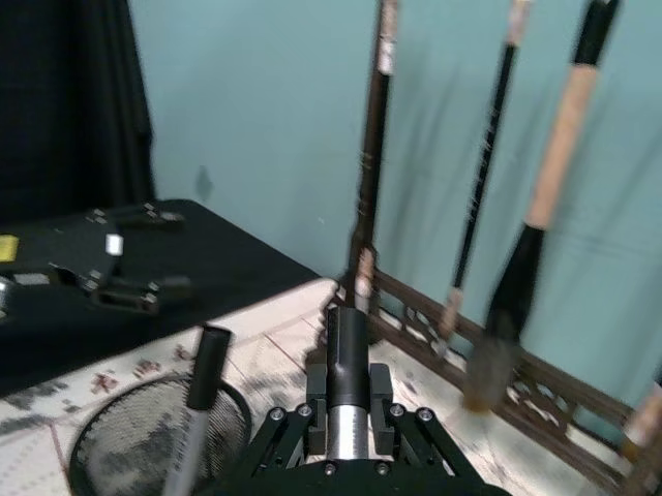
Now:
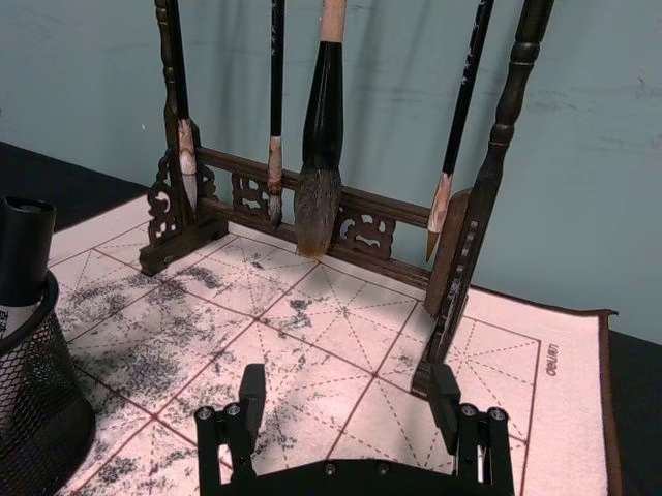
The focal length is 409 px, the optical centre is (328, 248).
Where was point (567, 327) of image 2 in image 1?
out of view
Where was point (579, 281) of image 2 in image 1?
out of view
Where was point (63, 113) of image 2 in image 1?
[258, 196]
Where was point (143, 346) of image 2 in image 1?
hidden
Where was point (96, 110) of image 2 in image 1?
[285, 199]
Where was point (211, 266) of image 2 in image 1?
hidden
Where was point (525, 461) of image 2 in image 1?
out of view
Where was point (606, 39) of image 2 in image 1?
out of view
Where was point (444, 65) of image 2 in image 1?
[659, 225]
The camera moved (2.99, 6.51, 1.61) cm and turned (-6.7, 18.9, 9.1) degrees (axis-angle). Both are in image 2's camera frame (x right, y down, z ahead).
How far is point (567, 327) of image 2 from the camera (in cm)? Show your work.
In image 1: out of view, so can't triangulate
Estimated depth ≈ 33.2 cm
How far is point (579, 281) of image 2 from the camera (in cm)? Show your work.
In image 1: out of view, so can't triangulate
Estimated depth ≈ 34.1 cm
